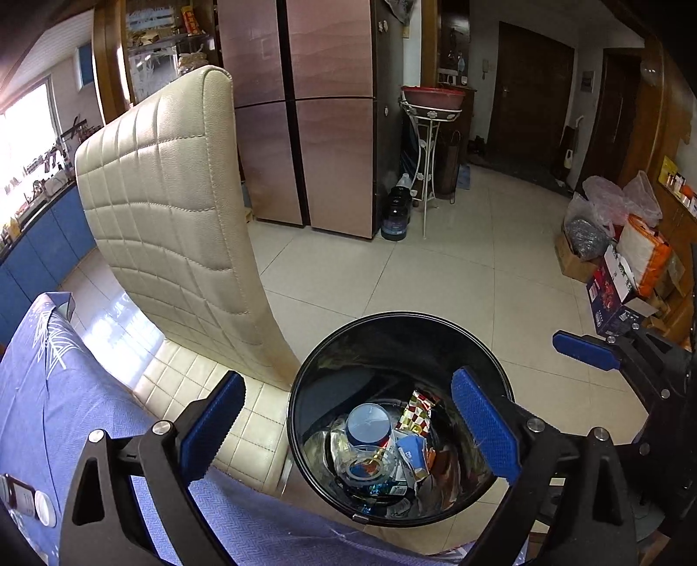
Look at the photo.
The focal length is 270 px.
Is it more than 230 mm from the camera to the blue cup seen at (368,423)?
Yes.
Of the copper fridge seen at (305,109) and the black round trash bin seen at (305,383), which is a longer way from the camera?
The copper fridge.
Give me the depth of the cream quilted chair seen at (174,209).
Roughly 213 mm.
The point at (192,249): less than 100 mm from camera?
No.
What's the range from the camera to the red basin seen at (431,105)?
Roughly 1034 mm.
